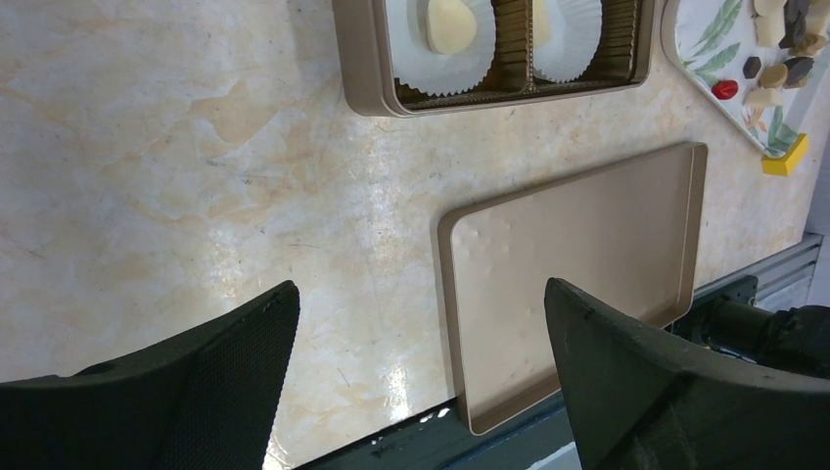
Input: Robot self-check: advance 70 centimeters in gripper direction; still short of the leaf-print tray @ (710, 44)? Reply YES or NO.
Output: NO
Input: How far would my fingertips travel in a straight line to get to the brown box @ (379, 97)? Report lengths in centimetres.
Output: approx. 11.2 centimeters
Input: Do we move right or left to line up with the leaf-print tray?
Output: right
